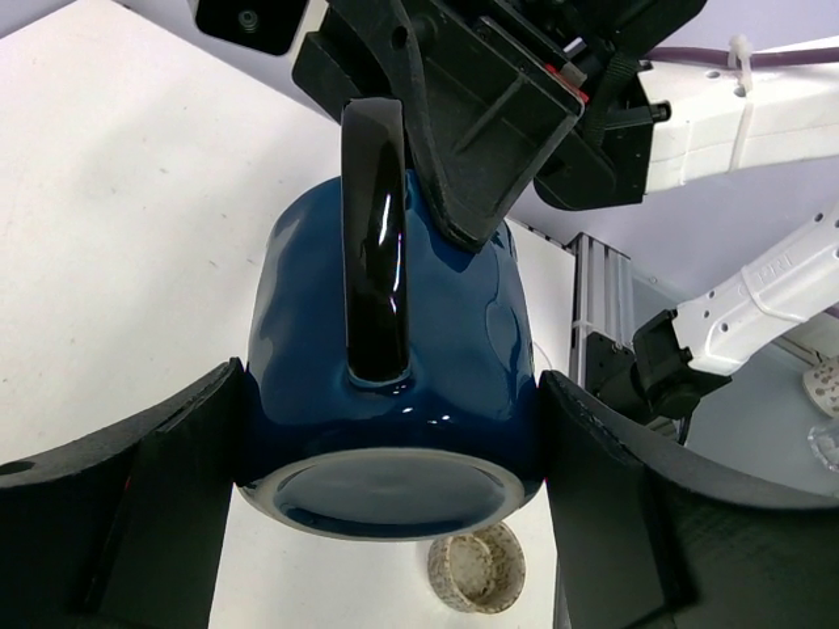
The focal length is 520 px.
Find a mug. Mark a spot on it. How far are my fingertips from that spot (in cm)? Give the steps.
Where the fingertips would meet: pixel (397, 378), depth ≈ 14.9 cm
Mug: pixel (476, 569), depth ≈ 42.5 cm
Ahead = object depth − fingertip depth = 42.5 − 14.9 = 27.6 cm
Right of the fingertips ≈ 5.5 cm
Down from the fingertips ≈ 19.2 cm
Straight-line distance = √(ahead² + right² + down²) = √(27.6² + 5.5² + 19.2²) = 34.1 cm
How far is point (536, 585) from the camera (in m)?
0.448
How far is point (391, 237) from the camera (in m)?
0.101
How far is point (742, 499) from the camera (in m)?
0.060
